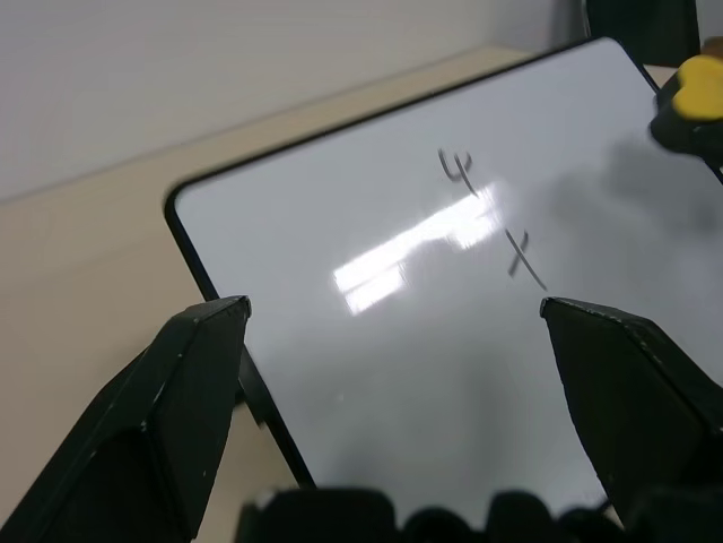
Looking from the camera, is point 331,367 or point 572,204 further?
point 572,204

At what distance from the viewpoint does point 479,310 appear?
0.587ft

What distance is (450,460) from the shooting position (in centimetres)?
15.9

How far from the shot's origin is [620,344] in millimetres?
76

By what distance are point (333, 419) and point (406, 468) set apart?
31 mm

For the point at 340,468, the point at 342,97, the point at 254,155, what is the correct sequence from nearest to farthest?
1. the point at 340,468
2. the point at 254,155
3. the point at 342,97

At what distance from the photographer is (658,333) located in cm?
7.4

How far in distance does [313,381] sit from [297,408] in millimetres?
11

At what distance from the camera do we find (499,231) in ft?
0.633

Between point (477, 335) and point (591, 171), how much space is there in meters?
0.108

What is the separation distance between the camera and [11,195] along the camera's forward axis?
14.55 inches

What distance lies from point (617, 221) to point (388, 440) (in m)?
0.150

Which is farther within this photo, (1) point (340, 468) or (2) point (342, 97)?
(2) point (342, 97)

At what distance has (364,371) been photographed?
161mm

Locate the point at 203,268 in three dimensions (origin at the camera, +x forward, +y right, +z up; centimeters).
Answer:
(15.8, -5.6, 0.2)

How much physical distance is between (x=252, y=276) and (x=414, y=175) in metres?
0.081

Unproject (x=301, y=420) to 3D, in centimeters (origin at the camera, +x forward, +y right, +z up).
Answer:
(15.2, -2.1, -5.0)

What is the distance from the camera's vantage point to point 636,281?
20.3 centimetres

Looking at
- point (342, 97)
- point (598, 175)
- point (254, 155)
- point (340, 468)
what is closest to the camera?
point (340, 468)

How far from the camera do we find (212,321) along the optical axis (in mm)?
82

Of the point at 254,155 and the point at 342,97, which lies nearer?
the point at 254,155

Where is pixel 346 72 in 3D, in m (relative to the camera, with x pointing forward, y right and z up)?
(0.527, -0.018, 0.238)
